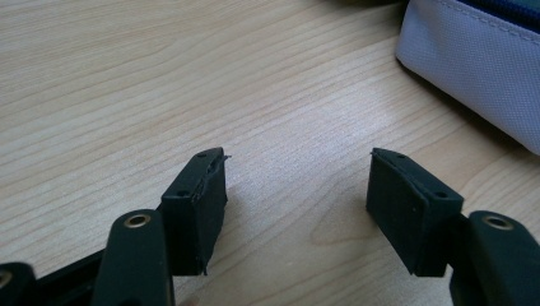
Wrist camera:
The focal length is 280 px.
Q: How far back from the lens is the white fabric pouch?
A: roughly 11.1 cm
